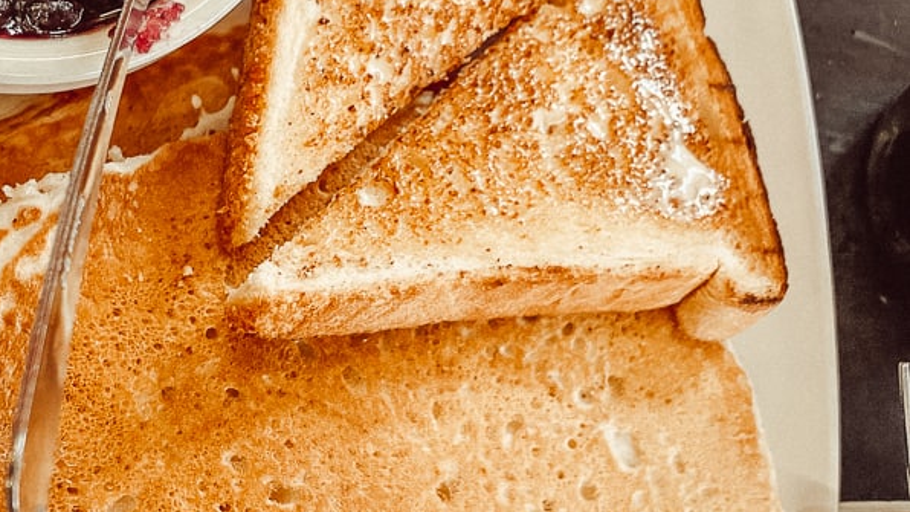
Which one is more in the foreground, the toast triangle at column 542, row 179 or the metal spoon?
The metal spoon

